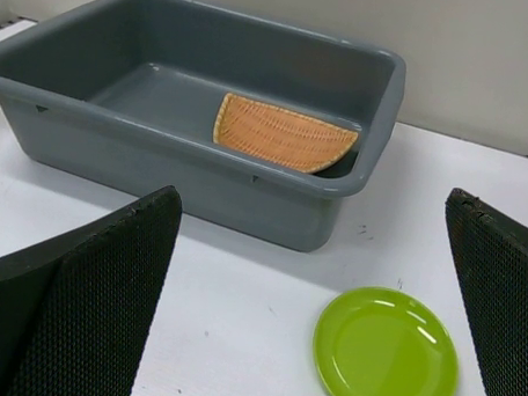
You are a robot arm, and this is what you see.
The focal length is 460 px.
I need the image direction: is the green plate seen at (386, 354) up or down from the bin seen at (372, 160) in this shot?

down

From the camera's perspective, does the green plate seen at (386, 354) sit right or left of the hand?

right

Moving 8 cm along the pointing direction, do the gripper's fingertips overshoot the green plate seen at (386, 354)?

yes

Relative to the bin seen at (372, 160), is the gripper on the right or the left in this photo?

left

